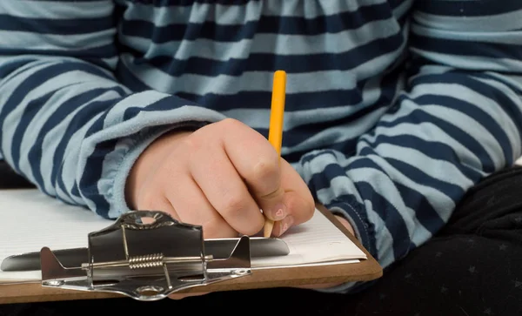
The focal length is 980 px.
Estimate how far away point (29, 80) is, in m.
0.697
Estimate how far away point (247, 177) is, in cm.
52.2
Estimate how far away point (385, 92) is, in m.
0.793
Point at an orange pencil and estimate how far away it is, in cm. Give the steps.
Position in the image: (276, 124)
Endpoints: (267, 236), (279, 70)
Span in pixels = √((279 − 267)² + (236 − 70)²) = 166 px
Actual span ≈ 9.5 cm
Distance from the camera = focal length × actual span ÷ span in pixels = 980 × 9.5 ÷ 166 = 56.1 cm
